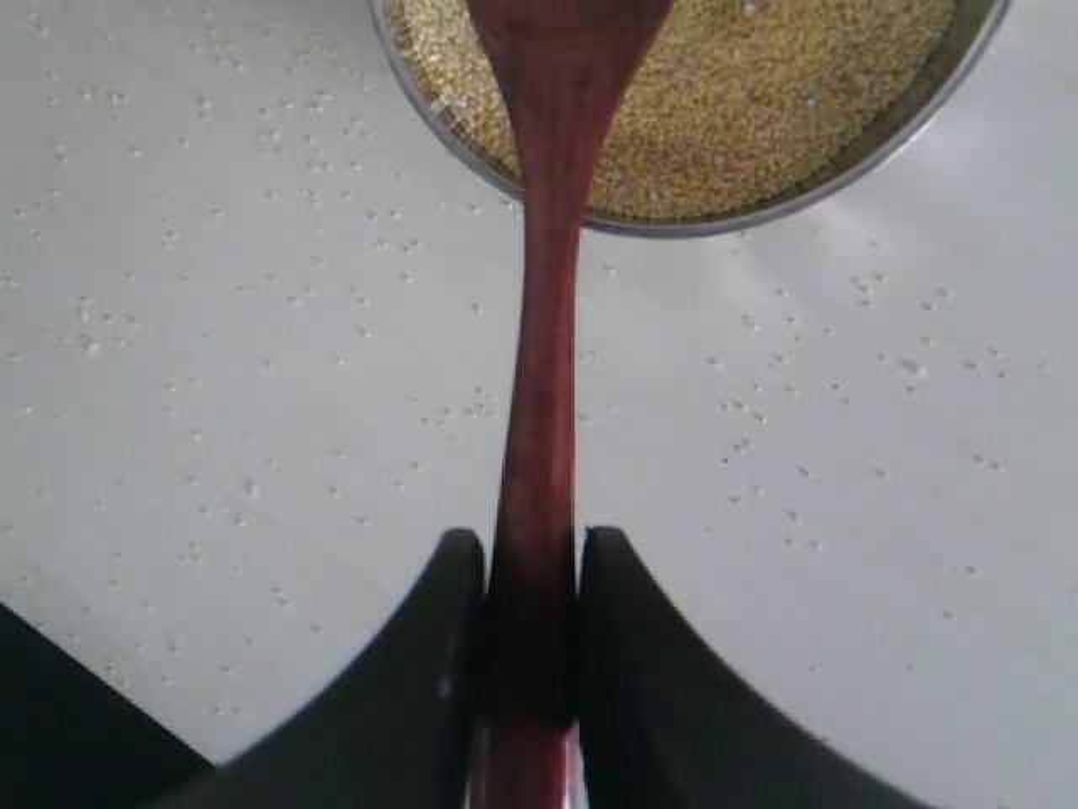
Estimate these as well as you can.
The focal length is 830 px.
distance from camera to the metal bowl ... 17 cm
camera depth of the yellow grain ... 19 cm
